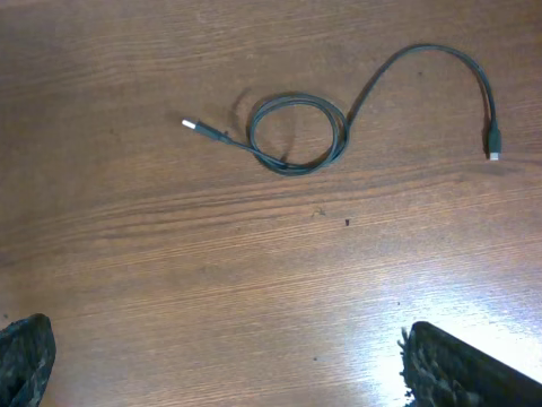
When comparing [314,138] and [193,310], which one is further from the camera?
[314,138]

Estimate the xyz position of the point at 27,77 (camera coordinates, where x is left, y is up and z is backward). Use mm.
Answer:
(257, 134, -361)

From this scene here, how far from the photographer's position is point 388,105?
397 mm

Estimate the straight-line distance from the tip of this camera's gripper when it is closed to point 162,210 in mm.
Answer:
290

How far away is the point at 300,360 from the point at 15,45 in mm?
443

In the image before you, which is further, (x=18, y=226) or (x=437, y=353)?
(x=18, y=226)

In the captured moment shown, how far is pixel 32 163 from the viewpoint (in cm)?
35.5

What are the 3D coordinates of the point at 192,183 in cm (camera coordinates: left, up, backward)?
(8.1, 2.0, -37.0)

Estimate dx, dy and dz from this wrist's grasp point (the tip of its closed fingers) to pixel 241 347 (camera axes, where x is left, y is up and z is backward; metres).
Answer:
(0.020, -0.108, -0.268)

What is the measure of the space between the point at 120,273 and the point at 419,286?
0.302m

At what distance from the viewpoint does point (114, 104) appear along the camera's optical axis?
1.208ft

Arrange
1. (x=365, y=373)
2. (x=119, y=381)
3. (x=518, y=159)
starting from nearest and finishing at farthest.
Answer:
(x=119, y=381), (x=365, y=373), (x=518, y=159)

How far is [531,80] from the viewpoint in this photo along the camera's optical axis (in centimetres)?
41.5

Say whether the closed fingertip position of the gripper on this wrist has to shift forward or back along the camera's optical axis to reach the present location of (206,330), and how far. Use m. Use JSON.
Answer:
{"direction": "forward", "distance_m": 0.265}

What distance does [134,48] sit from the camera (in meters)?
0.375

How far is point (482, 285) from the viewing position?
39.2 cm

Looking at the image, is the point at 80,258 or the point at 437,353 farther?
the point at 80,258

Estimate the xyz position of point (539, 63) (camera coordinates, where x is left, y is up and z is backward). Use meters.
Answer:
(-0.283, 0.148, -0.418)

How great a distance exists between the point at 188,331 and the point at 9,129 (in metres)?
0.280

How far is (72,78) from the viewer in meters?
0.366

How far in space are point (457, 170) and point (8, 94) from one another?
47.7 cm

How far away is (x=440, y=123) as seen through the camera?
40.1 cm

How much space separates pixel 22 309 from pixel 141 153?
198mm

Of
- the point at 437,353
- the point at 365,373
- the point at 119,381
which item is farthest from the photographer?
the point at 365,373

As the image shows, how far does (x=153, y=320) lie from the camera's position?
355mm

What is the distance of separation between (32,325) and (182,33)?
14.56 inches

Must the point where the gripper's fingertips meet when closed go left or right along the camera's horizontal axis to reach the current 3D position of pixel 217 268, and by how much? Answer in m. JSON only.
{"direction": "left", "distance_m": 0.044}
